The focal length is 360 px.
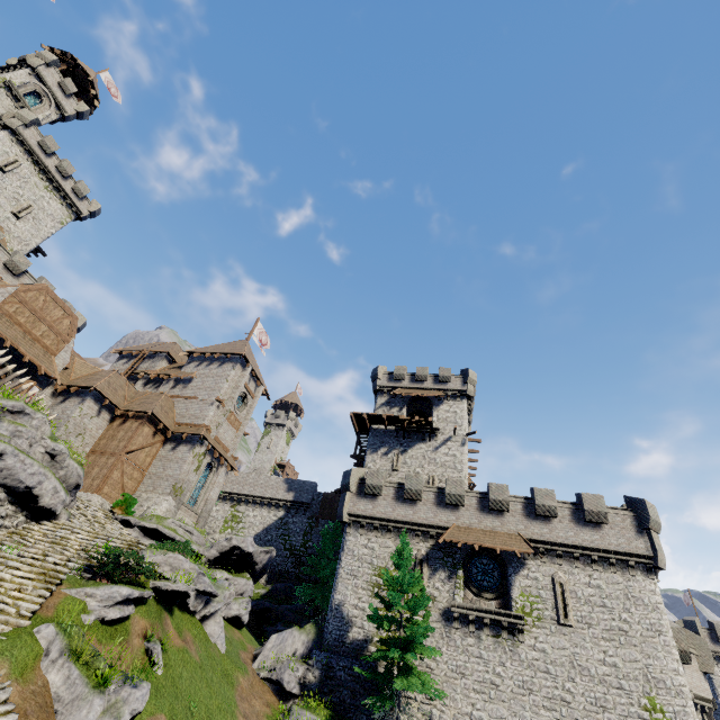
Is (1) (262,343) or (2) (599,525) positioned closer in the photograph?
(2) (599,525)

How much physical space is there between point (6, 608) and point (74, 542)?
6.32 metres

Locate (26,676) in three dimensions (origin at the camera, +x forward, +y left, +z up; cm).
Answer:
(910, 843, -801)

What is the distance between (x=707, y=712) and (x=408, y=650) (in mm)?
20047

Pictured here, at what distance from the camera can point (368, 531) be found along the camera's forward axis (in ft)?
85.8

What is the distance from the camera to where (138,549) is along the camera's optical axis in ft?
54.2

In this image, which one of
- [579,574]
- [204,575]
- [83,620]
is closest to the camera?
[83,620]

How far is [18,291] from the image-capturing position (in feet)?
73.3

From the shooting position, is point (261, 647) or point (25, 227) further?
point (25, 227)

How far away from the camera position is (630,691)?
740 inches

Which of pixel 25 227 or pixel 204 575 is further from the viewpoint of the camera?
pixel 25 227

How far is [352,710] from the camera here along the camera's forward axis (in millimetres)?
19422

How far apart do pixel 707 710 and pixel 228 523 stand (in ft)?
136

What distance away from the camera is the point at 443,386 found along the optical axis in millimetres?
39594

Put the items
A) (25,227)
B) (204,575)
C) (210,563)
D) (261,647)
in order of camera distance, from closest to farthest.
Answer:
(204,575) → (261,647) → (210,563) → (25,227)

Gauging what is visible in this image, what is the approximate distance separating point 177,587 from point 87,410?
17.6 meters

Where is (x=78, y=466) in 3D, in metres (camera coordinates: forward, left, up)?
(18.64, 14.59, -5.50)

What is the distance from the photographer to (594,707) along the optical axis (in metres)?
18.6

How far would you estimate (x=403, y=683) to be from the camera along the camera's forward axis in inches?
669

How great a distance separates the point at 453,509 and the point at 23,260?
148ft

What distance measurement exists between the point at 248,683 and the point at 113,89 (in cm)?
7559

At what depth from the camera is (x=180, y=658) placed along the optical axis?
15.2m

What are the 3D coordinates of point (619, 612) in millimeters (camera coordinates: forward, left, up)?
(20938, -15082, -14689)
